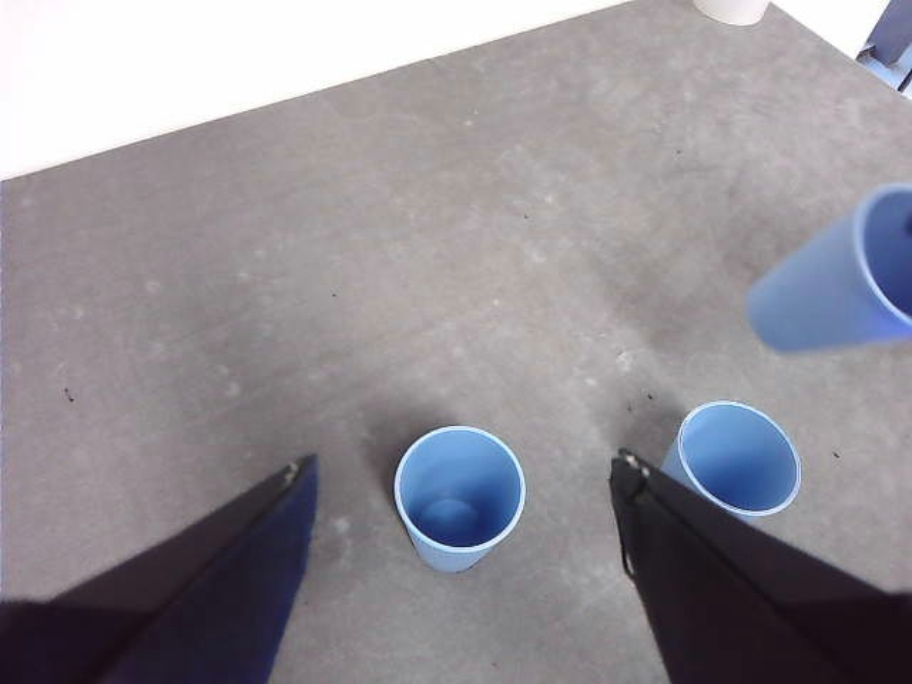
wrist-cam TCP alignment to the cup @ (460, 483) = Left by 0.2 inches and down by 7.9 inches.
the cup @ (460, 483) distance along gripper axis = 12.2 inches.
